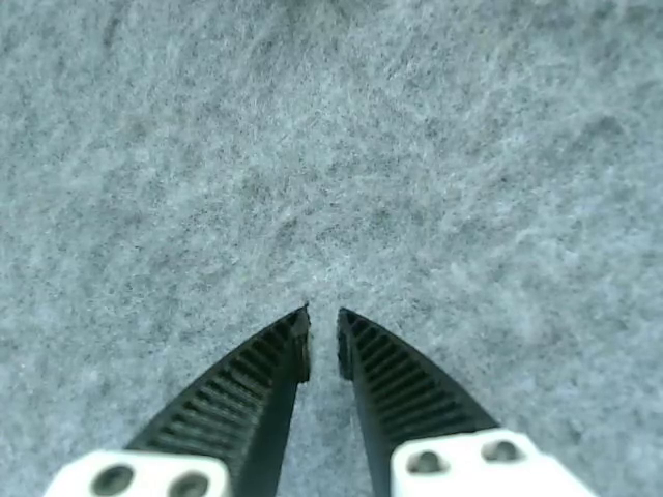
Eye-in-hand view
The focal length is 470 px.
Question: In this picture, how far from the camera is the surface at [385, 331]? Roughly is fine. Don't use digits.
Answer: eleven centimetres

Question: In this picture, how far from the camera is the surface at [176, 133]? Roughly is fine. Don't use digits.
Answer: fifteen centimetres

Question: In this picture, how far from the camera is the surface at [637, 48]? Roughly is fine. Don't use digits.
Answer: twelve centimetres

Question: In this picture, how far from the camera is the surface at [386, 23]? Roughly is fine. Don't use digits.
Answer: fourteen centimetres

Question: In this picture, how far from the camera is the surface at [20, 65]? Roughly is fine. Don't use digits.
Answer: seventeen centimetres

Question: In this picture, how far from the camera is the surface at [379, 164]? Roughly is fine. Don't use digits.
Answer: thirteen centimetres

